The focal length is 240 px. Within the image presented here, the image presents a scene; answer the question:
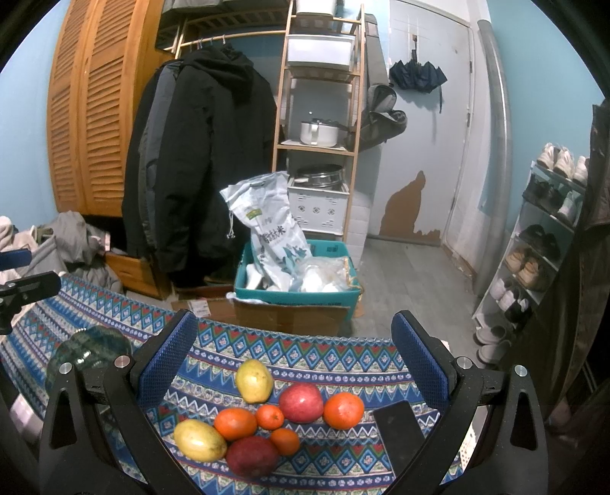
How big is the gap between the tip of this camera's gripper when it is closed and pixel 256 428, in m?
0.280

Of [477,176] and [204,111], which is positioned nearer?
[204,111]

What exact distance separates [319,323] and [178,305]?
538 millimetres

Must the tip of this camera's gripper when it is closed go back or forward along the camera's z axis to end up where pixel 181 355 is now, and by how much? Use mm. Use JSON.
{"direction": "back", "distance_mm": 42}

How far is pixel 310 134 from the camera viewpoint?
79.2cm

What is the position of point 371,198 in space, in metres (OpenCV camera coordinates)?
(0.394, -0.248, 1.152)

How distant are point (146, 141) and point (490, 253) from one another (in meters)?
1.770

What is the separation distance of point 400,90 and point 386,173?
2.041 feet

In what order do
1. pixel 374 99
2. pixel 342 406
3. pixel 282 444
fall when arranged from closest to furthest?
pixel 282 444
pixel 342 406
pixel 374 99

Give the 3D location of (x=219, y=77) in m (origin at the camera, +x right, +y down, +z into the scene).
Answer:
(-0.245, -0.551, 0.592)

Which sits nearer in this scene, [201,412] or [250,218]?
[201,412]

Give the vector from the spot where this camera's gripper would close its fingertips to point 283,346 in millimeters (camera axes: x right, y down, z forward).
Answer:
(-23, 160, 303)

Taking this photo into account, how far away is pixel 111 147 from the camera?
2.117ft

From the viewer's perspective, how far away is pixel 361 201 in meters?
1.160

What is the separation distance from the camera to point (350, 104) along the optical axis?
915mm

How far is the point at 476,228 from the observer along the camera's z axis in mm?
1343

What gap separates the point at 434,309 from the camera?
107.9cm

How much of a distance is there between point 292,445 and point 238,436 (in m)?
0.080

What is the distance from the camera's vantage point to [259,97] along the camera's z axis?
0.813 metres

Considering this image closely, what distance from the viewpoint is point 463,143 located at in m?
1.312

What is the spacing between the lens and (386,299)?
1.160 m

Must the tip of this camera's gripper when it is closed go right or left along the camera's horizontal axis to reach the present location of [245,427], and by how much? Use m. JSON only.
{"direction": "left", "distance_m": 0.072}

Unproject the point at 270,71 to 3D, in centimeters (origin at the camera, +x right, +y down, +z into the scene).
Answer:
(-11.8, -83.0, 88.4)

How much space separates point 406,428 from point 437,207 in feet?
5.654

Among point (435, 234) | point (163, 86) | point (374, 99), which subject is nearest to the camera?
point (163, 86)

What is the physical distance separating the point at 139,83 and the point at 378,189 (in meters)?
1.564

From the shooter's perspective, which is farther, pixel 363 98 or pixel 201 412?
pixel 363 98
